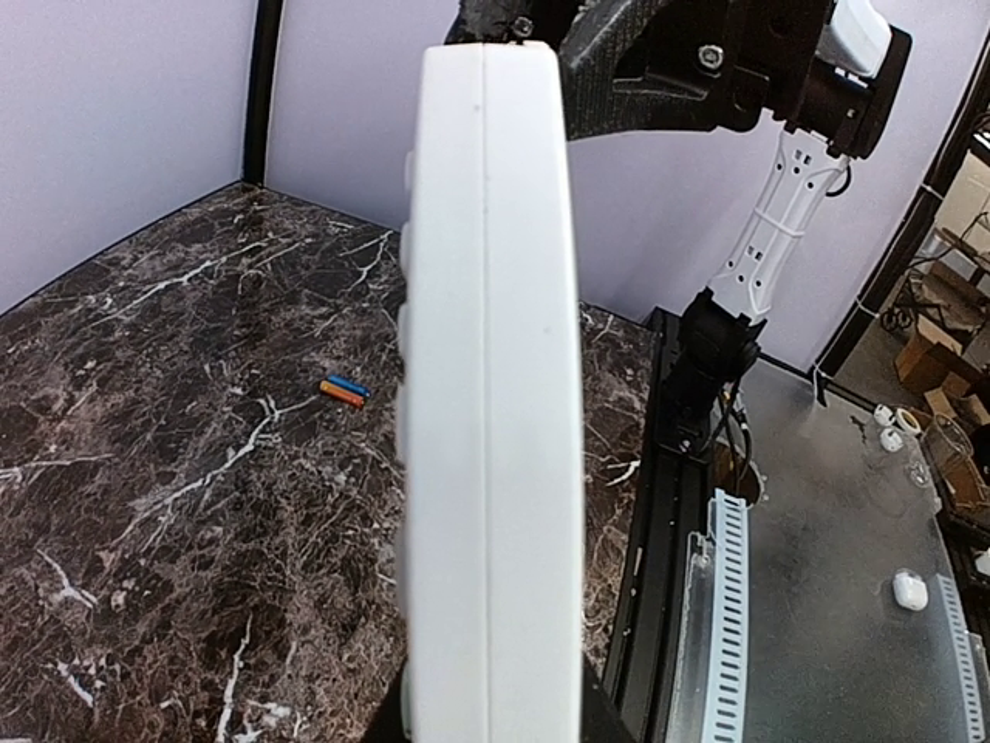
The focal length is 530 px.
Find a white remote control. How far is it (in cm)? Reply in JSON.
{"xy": [489, 417], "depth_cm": 5.6}
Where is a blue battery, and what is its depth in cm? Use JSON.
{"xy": [337, 380], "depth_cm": 49.0}
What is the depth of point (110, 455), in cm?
36.3
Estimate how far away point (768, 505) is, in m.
0.503
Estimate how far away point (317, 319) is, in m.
0.562
